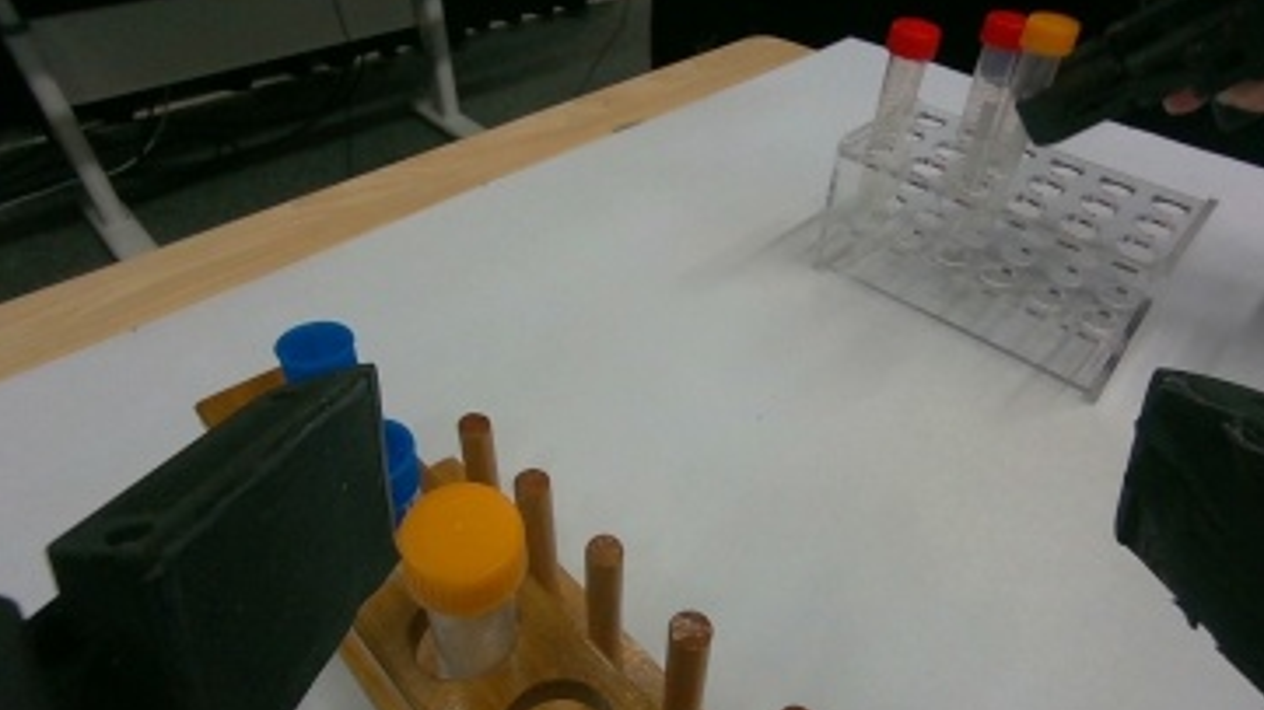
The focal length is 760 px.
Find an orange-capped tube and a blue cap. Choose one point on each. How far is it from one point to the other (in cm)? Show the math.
Orange-capped tube: at (456, 540), depth ≈ 12.6 cm
Blue cap: at (313, 344), depth ≈ 16.8 cm
Gap across the image ≈ 5.6 cm
Depth gap = 16.8 − 12.6 = 4.2 cm
Total distance = √(gap across the image² + depth gap²) = √(5.6² + 4.2²) = 7.0 cm
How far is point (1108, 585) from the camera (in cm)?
27.0
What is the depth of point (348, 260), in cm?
40.1
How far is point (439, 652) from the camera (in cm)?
14.1
